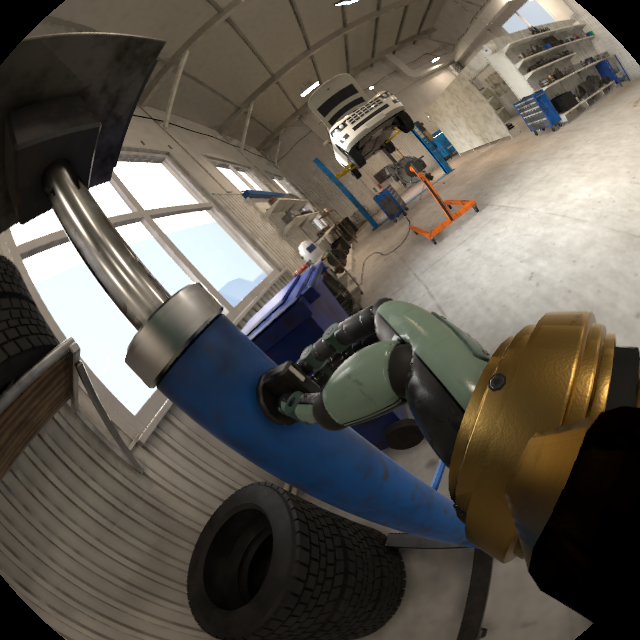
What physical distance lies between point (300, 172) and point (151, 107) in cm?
790.7

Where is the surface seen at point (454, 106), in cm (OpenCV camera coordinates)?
(424.1, -673.3, 484.4)

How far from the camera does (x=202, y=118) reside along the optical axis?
474.4 cm

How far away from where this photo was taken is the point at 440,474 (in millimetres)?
288

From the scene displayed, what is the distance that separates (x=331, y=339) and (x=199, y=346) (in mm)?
83

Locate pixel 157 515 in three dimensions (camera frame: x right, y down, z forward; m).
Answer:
(-0.724, 0.872, 0.678)

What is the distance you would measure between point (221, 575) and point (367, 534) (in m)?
0.619

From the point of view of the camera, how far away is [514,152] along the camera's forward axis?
118.41 inches

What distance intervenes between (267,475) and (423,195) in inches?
286.11

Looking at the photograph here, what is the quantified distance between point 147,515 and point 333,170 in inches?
477.31

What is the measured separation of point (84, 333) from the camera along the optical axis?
698.6 centimetres

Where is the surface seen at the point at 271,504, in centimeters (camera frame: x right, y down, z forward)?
(-14.6, 55.6, 58.8)

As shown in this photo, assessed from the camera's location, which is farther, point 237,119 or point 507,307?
point 237,119

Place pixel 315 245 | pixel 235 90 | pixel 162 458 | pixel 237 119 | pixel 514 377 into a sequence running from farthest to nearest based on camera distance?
pixel 237 119, pixel 235 90, pixel 315 245, pixel 162 458, pixel 514 377

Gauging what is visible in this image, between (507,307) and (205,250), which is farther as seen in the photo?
(205,250)

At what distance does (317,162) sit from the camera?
643.0 cm

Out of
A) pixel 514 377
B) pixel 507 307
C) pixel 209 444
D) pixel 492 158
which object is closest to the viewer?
pixel 514 377

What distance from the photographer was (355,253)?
6360mm

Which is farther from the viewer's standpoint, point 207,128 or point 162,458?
point 207,128

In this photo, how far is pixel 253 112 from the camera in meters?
6.194

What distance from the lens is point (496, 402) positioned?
36 millimetres

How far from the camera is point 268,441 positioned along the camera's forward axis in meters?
0.155

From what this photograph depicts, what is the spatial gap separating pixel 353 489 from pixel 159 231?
2429 mm
